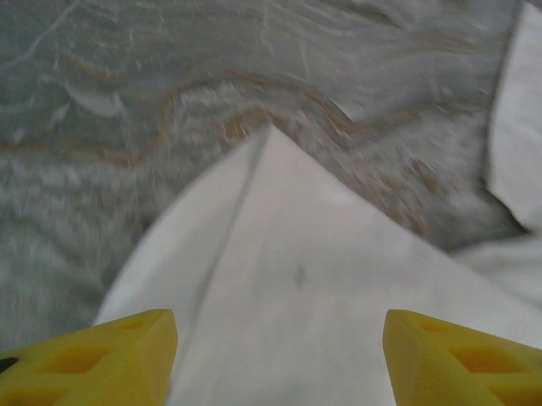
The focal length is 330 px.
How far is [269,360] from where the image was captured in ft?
0.660

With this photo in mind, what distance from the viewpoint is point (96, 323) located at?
0.576 feet

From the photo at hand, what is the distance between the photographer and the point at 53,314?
17.2 cm

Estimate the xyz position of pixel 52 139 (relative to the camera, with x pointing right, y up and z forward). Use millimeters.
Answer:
(-120, 34, 177)

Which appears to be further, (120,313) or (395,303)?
(395,303)

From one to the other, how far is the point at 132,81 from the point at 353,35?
154mm

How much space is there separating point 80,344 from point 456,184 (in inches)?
10.18

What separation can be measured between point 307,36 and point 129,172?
0.483 feet

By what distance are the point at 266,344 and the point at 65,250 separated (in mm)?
125

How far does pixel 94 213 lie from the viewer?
18.1 cm

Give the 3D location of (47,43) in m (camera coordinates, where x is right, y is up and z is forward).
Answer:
(-0.125, 0.088, 0.180)

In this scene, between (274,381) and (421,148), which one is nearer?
(274,381)

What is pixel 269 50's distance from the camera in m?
0.217

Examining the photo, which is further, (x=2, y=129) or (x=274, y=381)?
(x=274, y=381)

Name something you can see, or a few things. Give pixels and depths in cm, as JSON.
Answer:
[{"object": "marbled table", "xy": [127, 127], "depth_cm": 18.9}, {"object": "cream-white t-shirt", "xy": [296, 254], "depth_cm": 21.1}]

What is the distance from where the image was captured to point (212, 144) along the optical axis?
201 mm

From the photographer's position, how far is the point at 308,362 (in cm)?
20.8

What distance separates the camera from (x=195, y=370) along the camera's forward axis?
0.189 m
